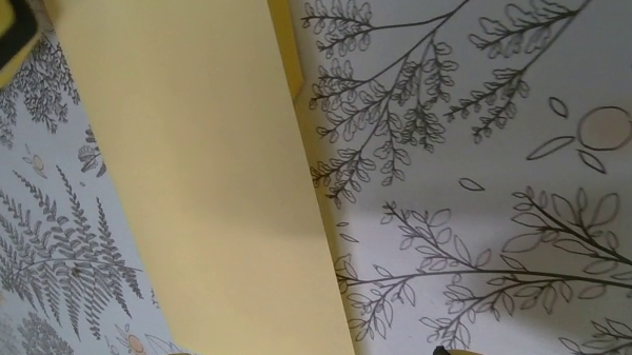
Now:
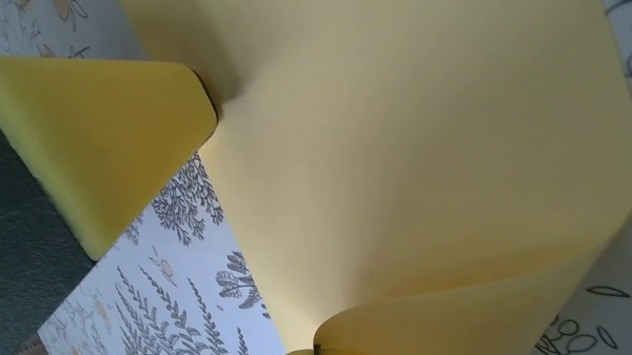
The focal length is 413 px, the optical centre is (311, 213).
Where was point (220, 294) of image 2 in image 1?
[82, 170]
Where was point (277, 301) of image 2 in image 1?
[122, 158]
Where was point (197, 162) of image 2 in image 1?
[59, 53]
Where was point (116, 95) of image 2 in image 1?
out of view
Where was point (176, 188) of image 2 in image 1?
[44, 80]
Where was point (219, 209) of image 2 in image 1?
[76, 90]
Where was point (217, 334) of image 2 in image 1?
[81, 212]
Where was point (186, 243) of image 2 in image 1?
[54, 131]
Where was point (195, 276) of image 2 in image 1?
[62, 161]
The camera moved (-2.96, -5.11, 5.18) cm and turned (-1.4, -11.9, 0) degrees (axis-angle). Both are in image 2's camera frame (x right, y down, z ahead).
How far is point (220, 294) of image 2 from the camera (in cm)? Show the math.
Same point in image 1: (82, 170)
Lens distortion: small
Corrected for the turn = (82, 170) rotated by (1.4, 11.9, 0) degrees = (183, 164)
Shift in y = 164 - 294 = -130 px
Pixels from centre = 164 - 213 = -49 px
Depth = (focal length * move down - pixels from centre * move ahead) / shift = (413 * (-5.11) - (-49) * 5.18) / (-130) = (-2110.43 - (-253.82)) / (-130) = -1856.61 / (-130) = 14.3 cm
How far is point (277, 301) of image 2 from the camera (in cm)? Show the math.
Same point in image 1: (122, 158)
Lens distortion: small
Corrected for the turn = (122, 158) rotated by (1.4, 11.9, 0) degrees = (218, 152)
Shift in y = 152 - 301 = -149 px
Pixels from centre = 152 - 213 = -61 px
Depth = (focal length * move down - pixels from centre * move ahead) / shift = (413 * (-5.11) - (-61) * 5.18) / (-149) = (-2110.43 - (-315.98)) / (-149) = -1794.45 / (-149) = 12.0 cm
